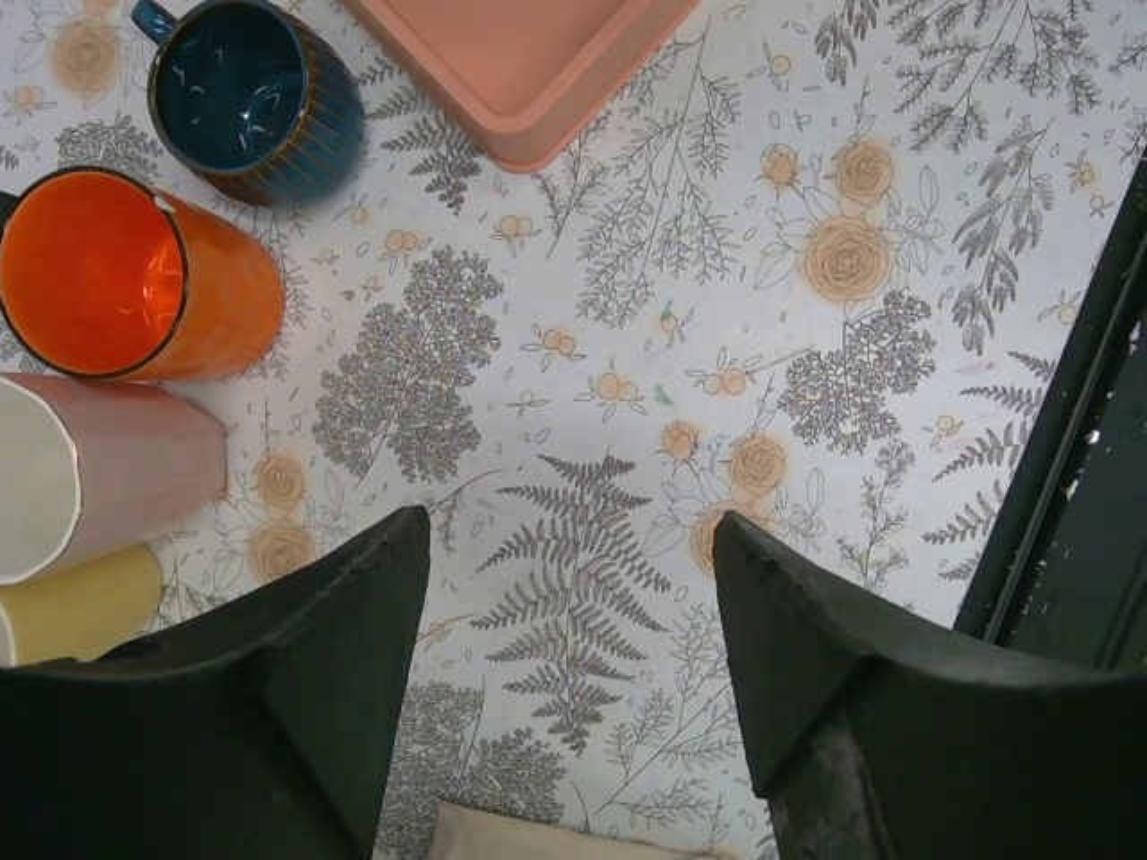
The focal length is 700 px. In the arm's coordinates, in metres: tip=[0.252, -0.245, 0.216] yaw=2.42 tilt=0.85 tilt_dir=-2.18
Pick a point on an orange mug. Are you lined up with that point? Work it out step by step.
Orange mug: at (128, 280)
Where the gripper would land, going straight down: (621, 468)
Gap right in the picture ≈ -0.251 m
Gap up in the picture ≈ 0.093 m
Picture right, in the arm's axes = (cos(yaw), sin(yaw)) = (cos(2.42), sin(2.42)) = (-0.751, 0.661)
Picture up, in the arm's axes = (-sin(yaw), cos(yaw)) = (-0.661, -0.751)
Move = gap right · picture right + gap up · picture up = -0.251 · (-0.751, 0.661) + 0.093 · (-0.661, -0.751) = (0.127, -0.236) m
New position = tip + move = (0.252, -0.245) + (0.127, -0.236) = (0.379, -0.481) m
Length of the move = √(0.127² + (-0.236)²) = 0.268 m
Lined up (within 0.02 m)? 0.268 ≥ 0.02, so no
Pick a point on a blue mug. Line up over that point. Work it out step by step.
Blue mug: at (253, 88)
Where the gripper would land, going straight down: (621, 468)
Gap right in the picture ≈ -0.184 m
Gap up in the picture ≈ 0.188 m
Picture right, in the arm's axes = (cos(yaw), sin(yaw)) = (cos(2.42), sin(2.42)) = (-0.751, 0.661)
Picture up, in the arm's axes = (-sin(yaw), cos(yaw)) = (-0.661, -0.751)
Move = gap right · picture right + gap up · picture up = -0.184 · (-0.751, 0.661) + 0.188 · (-0.661, -0.751) = (0.014, -0.263) m
New position = tip + move = (0.252, -0.245) + (0.014, -0.263) = (0.266, -0.508) m
Length of the move = √(0.014² + (-0.263)²) = 0.263 m
Already lined up (within 0.02 m)? 0.263 ≥ 0.02, so no
